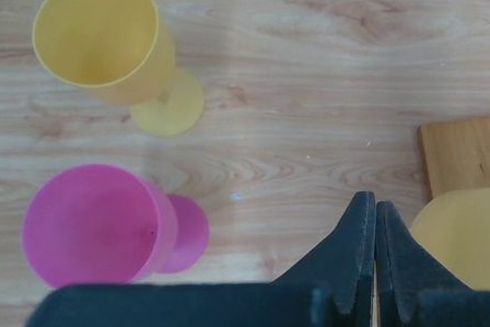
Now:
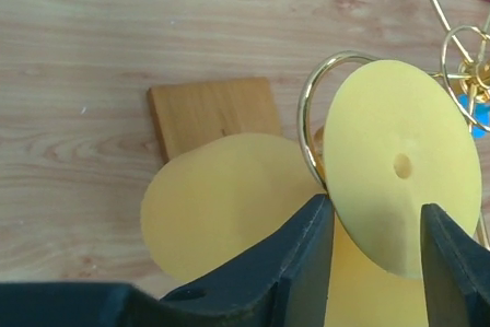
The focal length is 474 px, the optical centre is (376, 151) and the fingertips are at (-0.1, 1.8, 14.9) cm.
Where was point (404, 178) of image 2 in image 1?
out of view
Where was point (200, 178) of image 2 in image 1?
[450, 226]
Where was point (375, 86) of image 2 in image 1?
out of view
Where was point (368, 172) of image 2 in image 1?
out of view
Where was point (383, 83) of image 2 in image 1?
out of view
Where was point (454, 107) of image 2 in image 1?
out of view
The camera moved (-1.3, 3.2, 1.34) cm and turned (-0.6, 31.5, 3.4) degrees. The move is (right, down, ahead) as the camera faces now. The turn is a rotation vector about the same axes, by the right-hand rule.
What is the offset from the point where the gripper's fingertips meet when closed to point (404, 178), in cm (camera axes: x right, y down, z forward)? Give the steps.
Same point in image 1: out of view, so can't triangulate
Depth by eye ≈ 15.9 cm
Right of the camera = (x − centre x) × depth / focal length = (404 − 376) × 15.9 / 474 = 0.9 cm
Down from the camera = (y − centre y) × depth / focal length = (178 − 151) × 15.9 / 474 = 0.9 cm
From the fingertips = (right, down, depth) − fingertips = (0.9, 0.9, 15.9) − (-0.1, 1.8, 14.9) = (1.0, -0.9, 1.0) cm
Would the fingertips close on that exact spot? maybe
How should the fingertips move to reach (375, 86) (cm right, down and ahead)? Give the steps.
Same point in image 1: out of view, so can't triangulate
Depth by eye ≈ 15.7 cm
Right of the camera = (x − centre x) × depth / focal length = (375 − 376) × 15.7 / 474 = 0.0 cm
Down from the camera = (y − centre y) × depth / focal length = (86 − 151) × 15.7 / 474 = -2.2 cm
From the fingertips = (right, down, depth) − fingertips = (0.0, -2.2, 15.7) − (-0.1, 1.8, 14.9) = (0.1, -4.0, 0.8) cm
Would the fingertips close on that exact spot? no
